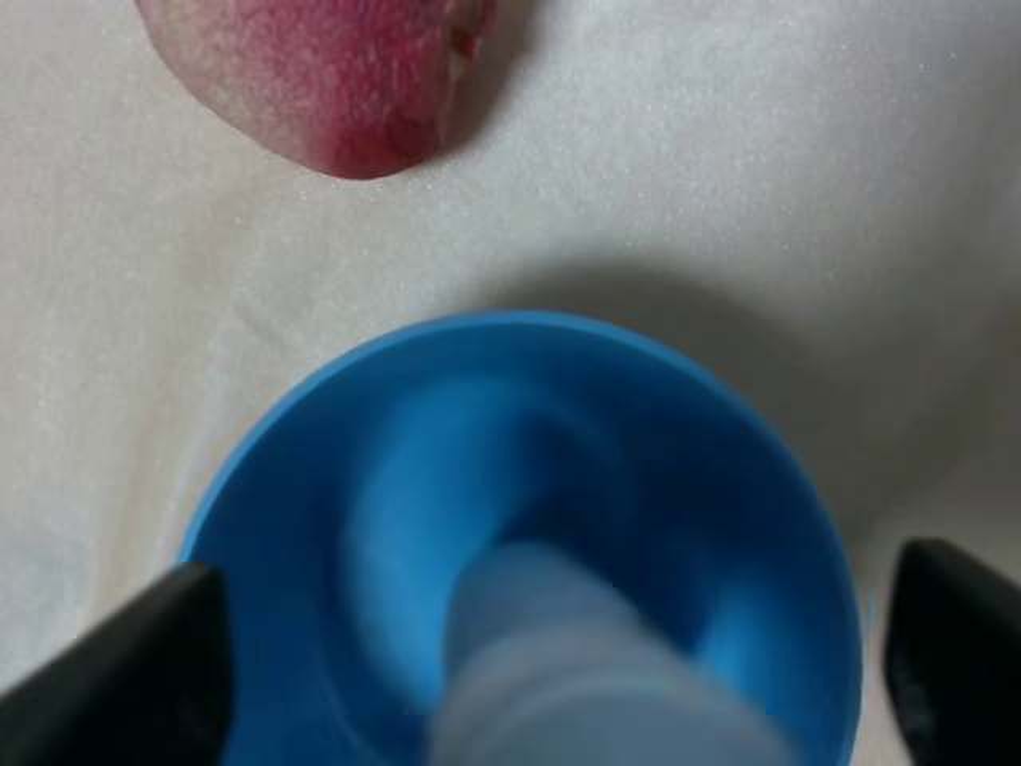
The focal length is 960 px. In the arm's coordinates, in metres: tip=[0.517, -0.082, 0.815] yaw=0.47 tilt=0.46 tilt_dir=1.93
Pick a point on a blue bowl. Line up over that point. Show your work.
Blue bowl: pixel (463, 434)
Spot straight below the gripper: (514, 552)
Offset right in the image ≈ -0.010 m
Offset up in the image ≈ 0.024 m
Image right, in the arm's axes = (cos(yaw), sin(yaw)) = (cos(0.47), sin(0.47)) = (0.892, 0.453)
Image up, in the arm's axes = (-sin(yaw), cos(yaw)) = (-0.453, 0.892)
Move = offset right * image right + offset up * image up = -0.010 * (0.892, 0.453) + 0.024 * (-0.453, 0.892) = (-0.020, 0.017) m
Goal = tip + move = (0.517, -0.082) + (-0.020, 0.017) = (0.497, -0.065) m
Distance to move = sqrt((-0.020)^2 + 0.017^2) = 0.026 m
Already lined up (within 0.02 m)? 0.026 >= 0.02, so no
